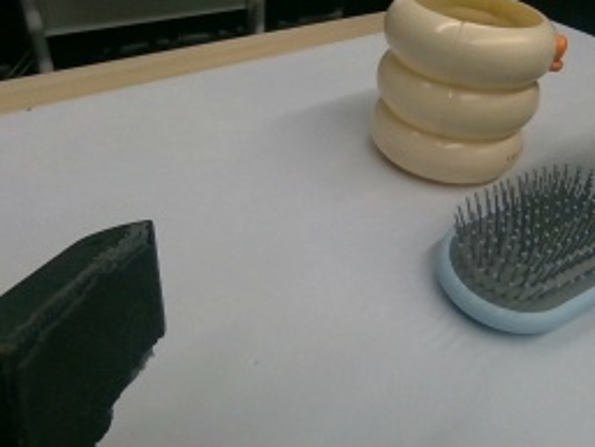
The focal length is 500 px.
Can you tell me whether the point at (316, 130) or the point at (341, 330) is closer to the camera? The point at (341, 330).
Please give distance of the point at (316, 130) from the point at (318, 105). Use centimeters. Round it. 4 cm.
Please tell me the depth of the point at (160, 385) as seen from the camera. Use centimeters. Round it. 20 cm.
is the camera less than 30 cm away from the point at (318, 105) No.
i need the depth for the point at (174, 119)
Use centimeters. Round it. 35 cm.
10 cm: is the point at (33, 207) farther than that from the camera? Yes.
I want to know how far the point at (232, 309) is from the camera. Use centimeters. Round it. 23 cm.
